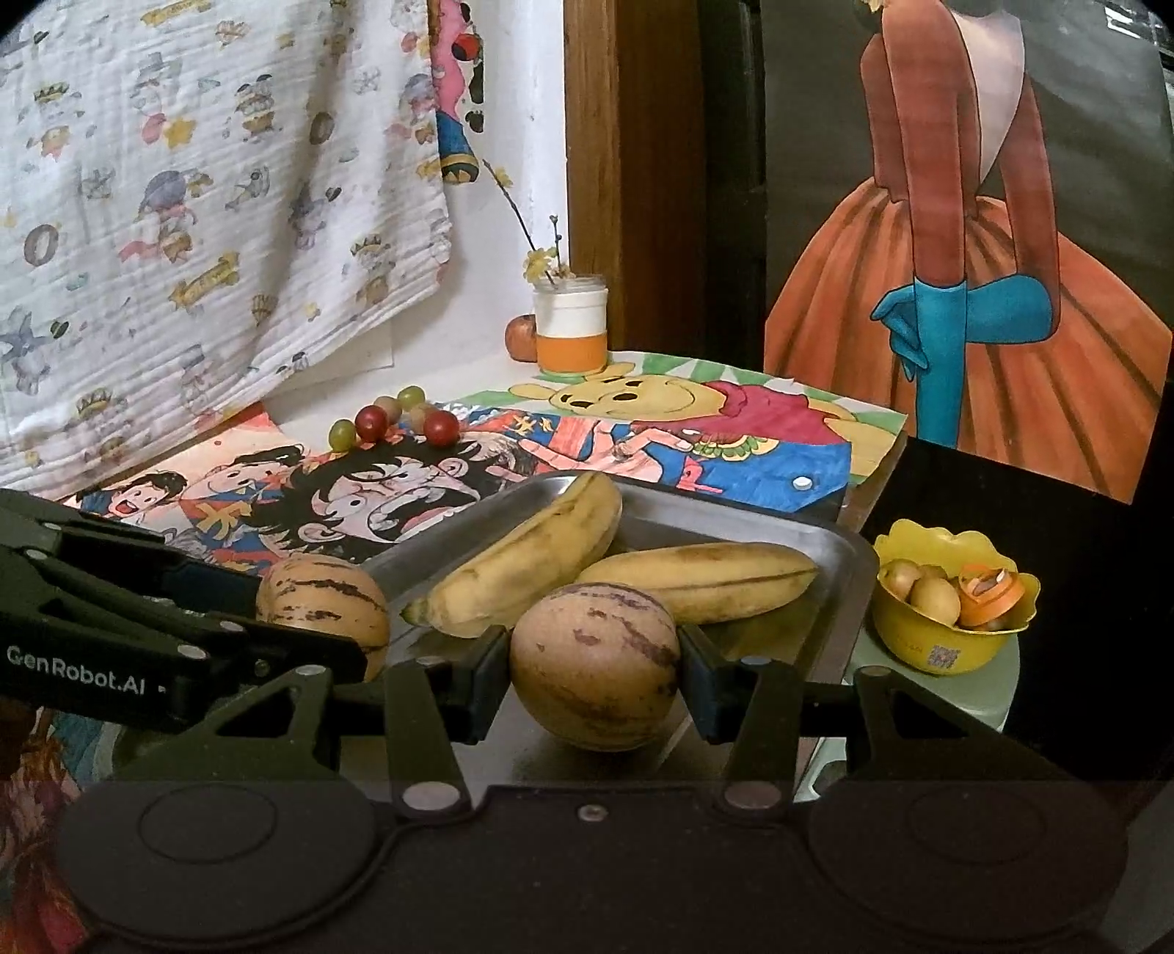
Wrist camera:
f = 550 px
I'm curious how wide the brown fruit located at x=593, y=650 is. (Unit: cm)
3.9 centimeters.
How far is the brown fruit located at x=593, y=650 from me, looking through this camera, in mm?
119 millimeters.
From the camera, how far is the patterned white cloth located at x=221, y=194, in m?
0.334 meters.
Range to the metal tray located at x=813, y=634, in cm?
19.9 centimeters.
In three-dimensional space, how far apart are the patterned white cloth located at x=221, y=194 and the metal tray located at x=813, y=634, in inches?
21.0 inches.
